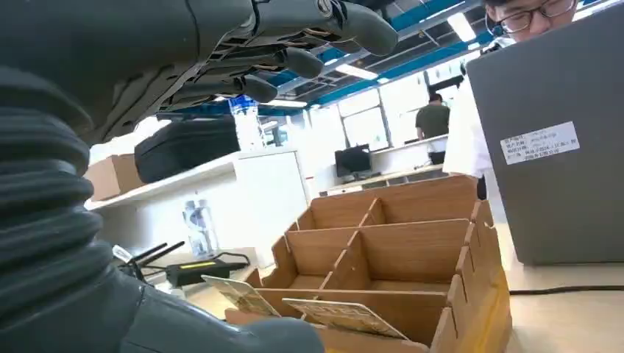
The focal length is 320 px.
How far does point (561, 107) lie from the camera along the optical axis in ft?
1.064

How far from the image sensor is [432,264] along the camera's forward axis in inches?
10.47

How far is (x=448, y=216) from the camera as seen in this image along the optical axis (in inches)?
11.78

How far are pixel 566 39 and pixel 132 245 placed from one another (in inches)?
59.67

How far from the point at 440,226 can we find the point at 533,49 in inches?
8.51

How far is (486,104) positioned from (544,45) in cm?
7.3

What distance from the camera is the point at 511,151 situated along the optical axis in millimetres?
358

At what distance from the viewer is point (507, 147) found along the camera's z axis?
0.358 metres

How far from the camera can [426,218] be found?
0.313 metres

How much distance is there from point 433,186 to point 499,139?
0.125m

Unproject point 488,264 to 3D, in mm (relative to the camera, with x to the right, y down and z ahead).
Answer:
(139, 68, 250)

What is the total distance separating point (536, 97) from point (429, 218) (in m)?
0.174

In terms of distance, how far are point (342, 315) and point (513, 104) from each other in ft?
0.994

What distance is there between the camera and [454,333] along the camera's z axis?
18.6 cm

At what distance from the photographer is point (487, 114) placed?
358 mm

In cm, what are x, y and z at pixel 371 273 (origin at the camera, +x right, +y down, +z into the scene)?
(5.8, 9.2, 30.6)

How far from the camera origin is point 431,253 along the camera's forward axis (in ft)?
0.868

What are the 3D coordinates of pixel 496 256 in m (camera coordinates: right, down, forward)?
(0.158, 0.067, 0.270)
